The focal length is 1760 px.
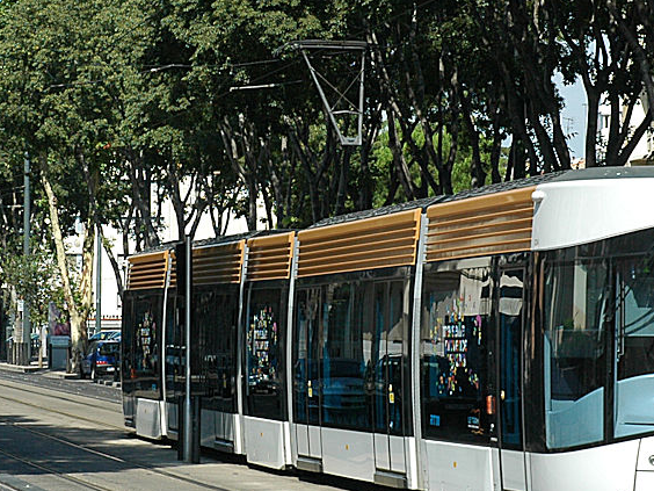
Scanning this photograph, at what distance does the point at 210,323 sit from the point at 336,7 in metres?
11.5

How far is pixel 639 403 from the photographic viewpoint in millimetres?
15539

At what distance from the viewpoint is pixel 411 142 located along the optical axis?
3671 centimetres

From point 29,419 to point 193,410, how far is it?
14088mm

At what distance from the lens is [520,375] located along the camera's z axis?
16365 mm

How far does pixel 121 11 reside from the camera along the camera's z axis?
46.2m

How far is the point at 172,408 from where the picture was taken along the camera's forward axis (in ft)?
97.0

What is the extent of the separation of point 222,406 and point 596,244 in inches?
457

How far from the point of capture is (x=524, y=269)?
16508mm

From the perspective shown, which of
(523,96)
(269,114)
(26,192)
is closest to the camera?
(523,96)

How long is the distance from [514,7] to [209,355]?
8.01 metres

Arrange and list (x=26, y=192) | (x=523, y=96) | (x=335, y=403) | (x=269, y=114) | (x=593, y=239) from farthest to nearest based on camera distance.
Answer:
(x=26, y=192), (x=269, y=114), (x=523, y=96), (x=335, y=403), (x=593, y=239)

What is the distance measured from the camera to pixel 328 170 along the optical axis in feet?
149

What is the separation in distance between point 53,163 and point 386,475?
43474 millimetres

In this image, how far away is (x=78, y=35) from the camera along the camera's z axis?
54.3 metres

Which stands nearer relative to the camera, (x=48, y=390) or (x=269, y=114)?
(x=269, y=114)

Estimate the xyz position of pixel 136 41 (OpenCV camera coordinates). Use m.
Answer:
(-4.60, -4.92, 42.32)

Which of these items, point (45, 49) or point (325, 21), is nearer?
point (325, 21)

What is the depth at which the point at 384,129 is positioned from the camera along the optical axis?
76.0 metres

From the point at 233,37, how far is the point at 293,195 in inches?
526

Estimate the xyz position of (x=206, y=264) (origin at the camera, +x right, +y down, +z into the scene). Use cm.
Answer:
(-186, 29, 2728)

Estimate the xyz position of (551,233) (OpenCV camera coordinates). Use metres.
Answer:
(2.07, -0.11, 16.25)

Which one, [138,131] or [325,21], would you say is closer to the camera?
[325,21]
